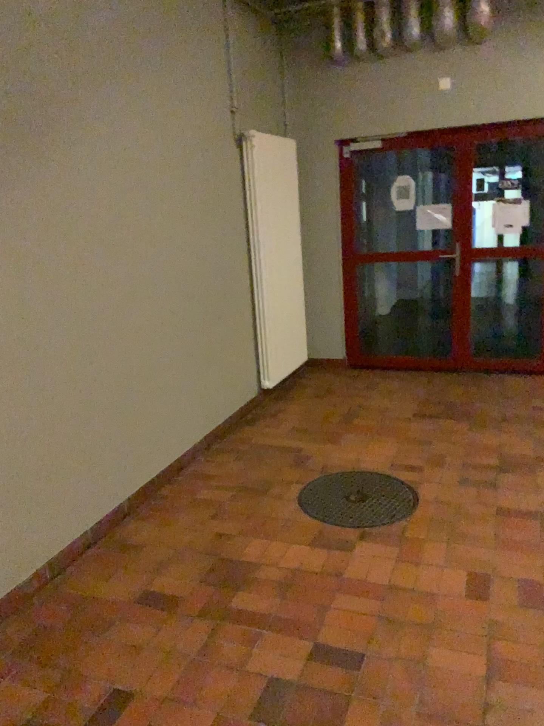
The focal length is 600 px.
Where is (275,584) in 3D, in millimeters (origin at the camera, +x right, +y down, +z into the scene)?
(18, 992, 2609)

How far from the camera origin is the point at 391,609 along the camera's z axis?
2.38 meters

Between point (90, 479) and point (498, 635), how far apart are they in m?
1.98

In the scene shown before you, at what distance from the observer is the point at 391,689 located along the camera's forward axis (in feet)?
6.57

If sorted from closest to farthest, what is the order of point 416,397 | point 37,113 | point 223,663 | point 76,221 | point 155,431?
point 223,663, point 37,113, point 76,221, point 155,431, point 416,397

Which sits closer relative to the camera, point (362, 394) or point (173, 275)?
point (173, 275)

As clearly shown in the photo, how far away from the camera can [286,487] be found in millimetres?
3502

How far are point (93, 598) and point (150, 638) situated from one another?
394 mm

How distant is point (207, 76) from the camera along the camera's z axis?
13.3 feet

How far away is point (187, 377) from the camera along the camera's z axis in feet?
13.0

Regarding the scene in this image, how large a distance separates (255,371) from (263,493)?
1.58 meters

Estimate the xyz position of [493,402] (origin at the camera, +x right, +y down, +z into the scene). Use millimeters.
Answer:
(1702, 365, 4613)

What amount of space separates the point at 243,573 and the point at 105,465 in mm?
966

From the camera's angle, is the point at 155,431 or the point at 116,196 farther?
the point at 155,431

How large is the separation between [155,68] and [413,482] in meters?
2.80

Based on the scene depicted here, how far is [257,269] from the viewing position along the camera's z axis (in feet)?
15.6

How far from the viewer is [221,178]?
436 centimetres

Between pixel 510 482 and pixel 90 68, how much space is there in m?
3.10

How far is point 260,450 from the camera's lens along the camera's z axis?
159 inches

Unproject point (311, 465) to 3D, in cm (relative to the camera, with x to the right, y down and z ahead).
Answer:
(26, 69, 378)

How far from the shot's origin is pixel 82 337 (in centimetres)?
297

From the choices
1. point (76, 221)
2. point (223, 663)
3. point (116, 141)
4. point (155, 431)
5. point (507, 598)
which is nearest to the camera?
point (223, 663)

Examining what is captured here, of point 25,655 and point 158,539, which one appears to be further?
point 158,539
